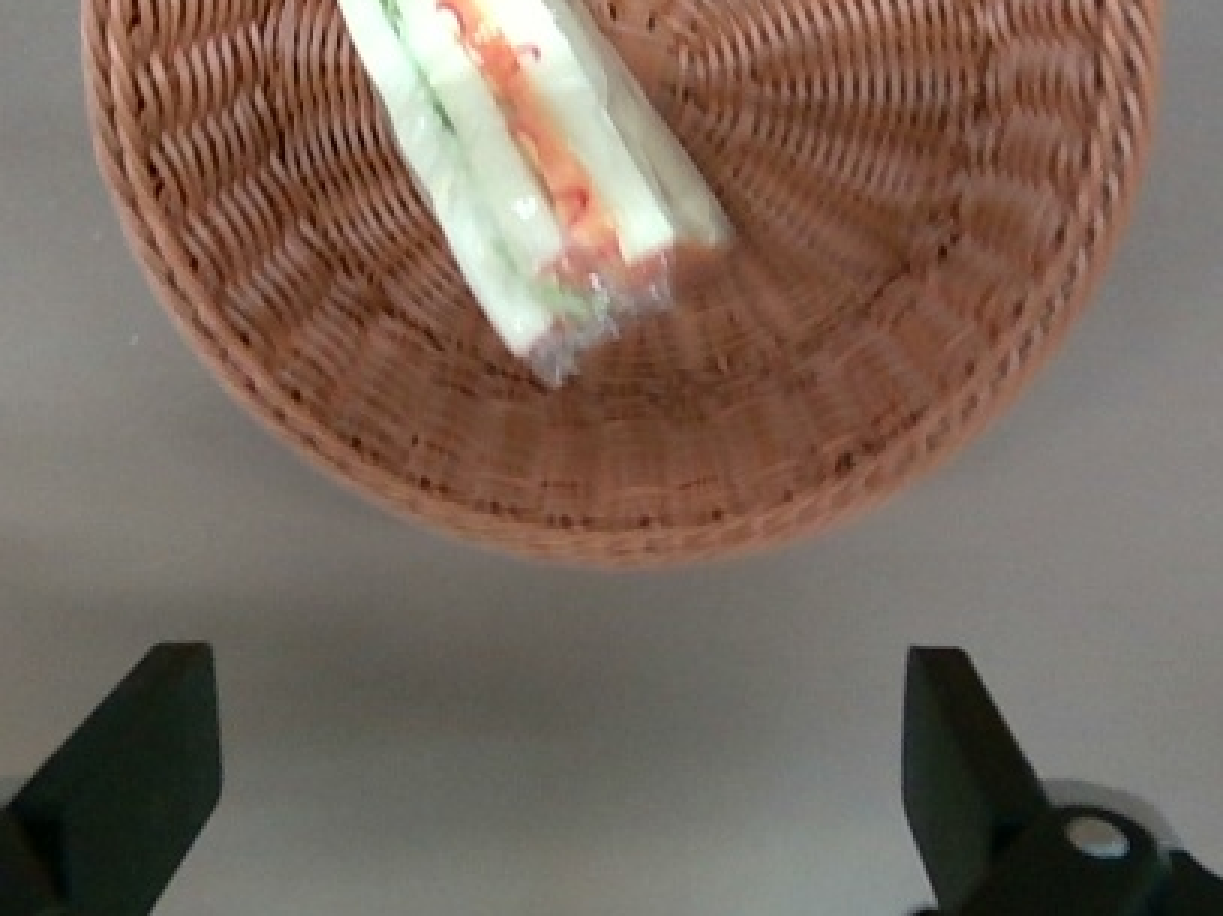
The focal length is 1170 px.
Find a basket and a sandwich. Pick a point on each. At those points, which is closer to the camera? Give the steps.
Basket: at (981, 244), depth: about 35.5 cm
Sandwich: at (515, 109), depth: about 27.4 cm
Depths: 27.4 < 35.5
Answer: sandwich
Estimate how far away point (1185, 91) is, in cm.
37.1
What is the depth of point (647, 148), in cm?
28.6
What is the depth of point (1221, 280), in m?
0.393
